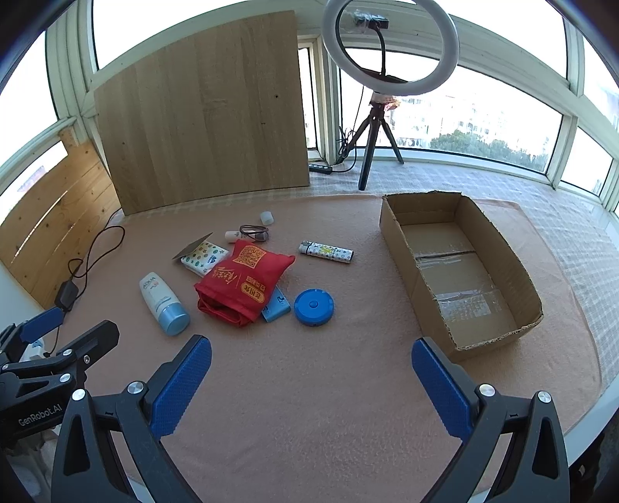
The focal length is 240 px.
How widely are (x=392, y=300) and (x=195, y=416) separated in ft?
0.963

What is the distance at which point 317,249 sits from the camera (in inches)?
14.37

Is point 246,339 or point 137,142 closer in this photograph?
point 246,339

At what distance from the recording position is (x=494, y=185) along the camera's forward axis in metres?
0.505

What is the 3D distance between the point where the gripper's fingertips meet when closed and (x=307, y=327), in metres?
0.168

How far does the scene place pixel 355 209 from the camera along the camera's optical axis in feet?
1.438

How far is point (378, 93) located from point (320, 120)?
176mm

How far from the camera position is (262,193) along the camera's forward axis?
50.9 cm

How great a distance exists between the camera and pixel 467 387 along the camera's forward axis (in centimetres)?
6.3

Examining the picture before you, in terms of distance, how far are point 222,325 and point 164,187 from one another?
430 millimetres

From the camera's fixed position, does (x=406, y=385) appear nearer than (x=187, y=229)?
Yes

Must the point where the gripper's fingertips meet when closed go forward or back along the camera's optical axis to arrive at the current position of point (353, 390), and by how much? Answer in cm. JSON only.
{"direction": "forward", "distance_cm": 10.7}

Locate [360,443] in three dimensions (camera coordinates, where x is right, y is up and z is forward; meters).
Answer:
(0.052, -0.181, 0.196)

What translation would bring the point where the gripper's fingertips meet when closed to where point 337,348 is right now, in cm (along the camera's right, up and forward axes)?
(3.1, -5.8, 14.2)

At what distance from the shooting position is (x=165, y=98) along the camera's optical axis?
359 mm

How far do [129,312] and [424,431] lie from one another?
46.7 centimetres

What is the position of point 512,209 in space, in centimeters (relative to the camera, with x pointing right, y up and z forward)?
(49.9, 14.6, 42.1)

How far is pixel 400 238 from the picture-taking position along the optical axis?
0.303 metres

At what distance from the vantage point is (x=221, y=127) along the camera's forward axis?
0.421 m

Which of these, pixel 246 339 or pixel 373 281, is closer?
pixel 246 339

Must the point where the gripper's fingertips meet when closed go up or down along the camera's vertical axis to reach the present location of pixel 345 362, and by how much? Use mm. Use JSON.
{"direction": "down", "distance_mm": 72}

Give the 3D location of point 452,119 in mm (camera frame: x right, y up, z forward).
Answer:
(413, 433, 502)

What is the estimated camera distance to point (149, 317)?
0.317 metres

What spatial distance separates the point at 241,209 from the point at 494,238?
0.479 m

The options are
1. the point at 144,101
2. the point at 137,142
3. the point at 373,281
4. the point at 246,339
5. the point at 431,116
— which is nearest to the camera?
the point at 246,339

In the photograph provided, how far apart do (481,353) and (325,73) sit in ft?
1.918

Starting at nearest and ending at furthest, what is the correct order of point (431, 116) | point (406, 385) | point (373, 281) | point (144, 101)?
point (406, 385)
point (373, 281)
point (144, 101)
point (431, 116)
